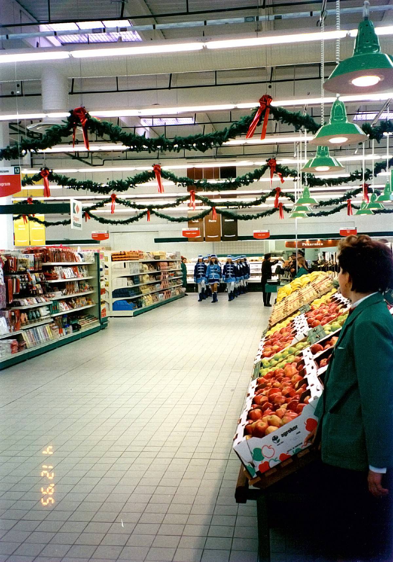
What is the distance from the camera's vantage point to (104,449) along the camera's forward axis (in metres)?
4.21

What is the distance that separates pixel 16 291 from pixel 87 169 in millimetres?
7959

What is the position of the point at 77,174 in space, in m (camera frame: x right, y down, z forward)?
(-5.56, -4.99, 22.44)

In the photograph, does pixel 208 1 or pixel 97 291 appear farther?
pixel 97 291

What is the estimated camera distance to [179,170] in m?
22.2

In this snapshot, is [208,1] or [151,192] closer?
[208,1]

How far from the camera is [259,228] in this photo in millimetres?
26469

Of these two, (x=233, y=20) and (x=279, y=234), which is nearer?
(x=233, y=20)

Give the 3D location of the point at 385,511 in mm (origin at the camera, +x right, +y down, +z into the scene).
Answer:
(793, 964, 2006)

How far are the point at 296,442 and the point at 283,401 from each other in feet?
1.56

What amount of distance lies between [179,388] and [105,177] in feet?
56.9

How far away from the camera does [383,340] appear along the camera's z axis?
1899mm

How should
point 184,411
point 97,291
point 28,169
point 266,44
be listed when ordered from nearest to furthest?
1. point 184,411
2. point 266,44
3. point 97,291
4. point 28,169

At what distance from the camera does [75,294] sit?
10.5 meters

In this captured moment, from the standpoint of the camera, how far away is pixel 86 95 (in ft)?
43.9

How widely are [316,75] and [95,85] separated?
597 centimetres

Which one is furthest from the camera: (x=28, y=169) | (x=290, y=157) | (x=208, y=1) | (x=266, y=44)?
(x=290, y=157)

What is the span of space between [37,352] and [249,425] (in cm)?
664

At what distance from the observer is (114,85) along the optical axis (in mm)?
13062

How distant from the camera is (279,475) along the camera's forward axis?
241 cm

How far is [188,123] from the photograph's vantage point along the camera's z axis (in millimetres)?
14898

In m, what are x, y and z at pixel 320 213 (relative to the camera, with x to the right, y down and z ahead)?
(5.51, -3.00, 21.38)

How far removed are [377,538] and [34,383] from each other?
5453mm
